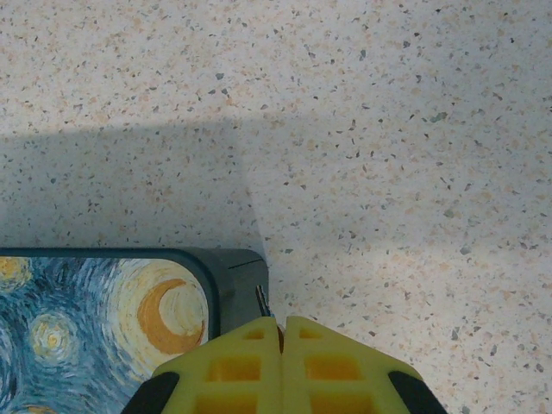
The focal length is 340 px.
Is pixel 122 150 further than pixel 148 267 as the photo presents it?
Yes

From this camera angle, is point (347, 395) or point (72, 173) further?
point (72, 173)

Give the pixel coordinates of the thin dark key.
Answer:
(261,302)

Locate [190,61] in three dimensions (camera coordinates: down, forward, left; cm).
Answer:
(-7.9, 17.7, 4.6)

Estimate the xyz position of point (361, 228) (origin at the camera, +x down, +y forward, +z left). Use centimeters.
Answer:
(0.8, 15.6, -3.9)

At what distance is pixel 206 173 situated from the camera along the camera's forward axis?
171 millimetres

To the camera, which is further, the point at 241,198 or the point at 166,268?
the point at 241,198

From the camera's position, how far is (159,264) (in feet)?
0.294

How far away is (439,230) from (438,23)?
97mm

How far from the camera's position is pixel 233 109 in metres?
0.171

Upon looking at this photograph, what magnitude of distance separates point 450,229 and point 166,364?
13.0 centimetres

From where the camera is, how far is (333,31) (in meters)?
0.165

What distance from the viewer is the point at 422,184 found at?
0.499 feet

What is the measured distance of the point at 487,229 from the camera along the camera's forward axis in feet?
0.479

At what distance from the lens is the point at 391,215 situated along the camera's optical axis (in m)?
0.154

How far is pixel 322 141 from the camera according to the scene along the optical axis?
0.531ft

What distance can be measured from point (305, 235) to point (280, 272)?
2.1cm

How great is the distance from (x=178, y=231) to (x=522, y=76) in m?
0.175
